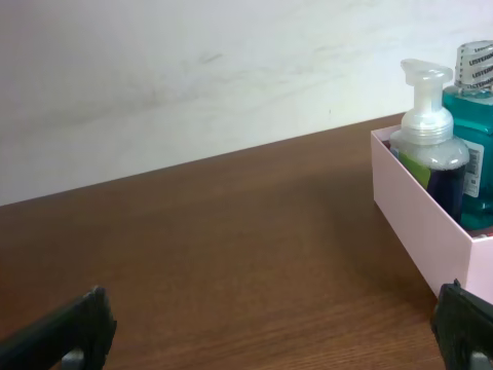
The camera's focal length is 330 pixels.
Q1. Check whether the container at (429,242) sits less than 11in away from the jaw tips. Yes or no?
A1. Yes.

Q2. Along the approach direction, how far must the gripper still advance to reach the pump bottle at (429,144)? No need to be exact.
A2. 20cm.

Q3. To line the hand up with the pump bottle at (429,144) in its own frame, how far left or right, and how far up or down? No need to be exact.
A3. 13cm right, 2cm down.

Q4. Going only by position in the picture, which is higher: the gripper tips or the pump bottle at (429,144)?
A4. The pump bottle at (429,144).

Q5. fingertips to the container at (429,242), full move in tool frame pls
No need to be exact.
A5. 12cm right, 9cm down, 15cm forward.

